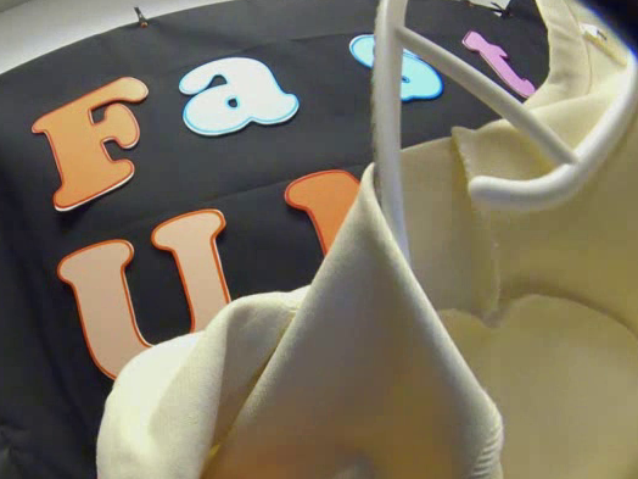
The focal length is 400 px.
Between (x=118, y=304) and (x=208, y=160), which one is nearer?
(x=118, y=304)

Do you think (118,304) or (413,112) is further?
(413,112)

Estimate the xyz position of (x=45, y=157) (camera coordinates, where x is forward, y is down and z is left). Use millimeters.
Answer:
(678, -230, 559)

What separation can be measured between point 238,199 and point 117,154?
0.902ft

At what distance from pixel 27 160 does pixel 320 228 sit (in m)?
0.649

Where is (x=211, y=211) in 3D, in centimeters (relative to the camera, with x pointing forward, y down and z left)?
(65.7, -5.6, 18.4)

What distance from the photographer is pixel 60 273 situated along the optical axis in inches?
23.25

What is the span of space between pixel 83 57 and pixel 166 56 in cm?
24.2

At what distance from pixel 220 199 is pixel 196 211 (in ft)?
0.167

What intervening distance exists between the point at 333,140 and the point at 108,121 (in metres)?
0.464

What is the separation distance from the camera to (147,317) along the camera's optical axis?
0.579 m

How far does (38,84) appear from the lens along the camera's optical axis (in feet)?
2.501

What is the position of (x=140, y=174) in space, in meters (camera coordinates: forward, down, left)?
(0.680, -0.149, 0.326)

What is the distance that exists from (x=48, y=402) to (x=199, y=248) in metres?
0.431

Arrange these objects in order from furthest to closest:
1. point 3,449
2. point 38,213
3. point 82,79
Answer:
1. point 82,79
2. point 38,213
3. point 3,449

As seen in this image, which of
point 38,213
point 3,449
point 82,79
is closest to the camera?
point 3,449

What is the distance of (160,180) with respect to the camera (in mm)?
679

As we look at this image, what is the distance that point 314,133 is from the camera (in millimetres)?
746

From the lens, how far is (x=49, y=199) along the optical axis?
64.4 centimetres

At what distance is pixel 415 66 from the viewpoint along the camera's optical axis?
833 millimetres

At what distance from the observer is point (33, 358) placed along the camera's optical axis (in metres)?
0.540

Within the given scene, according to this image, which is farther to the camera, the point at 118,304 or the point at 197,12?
the point at 197,12

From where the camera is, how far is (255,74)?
30.91 inches
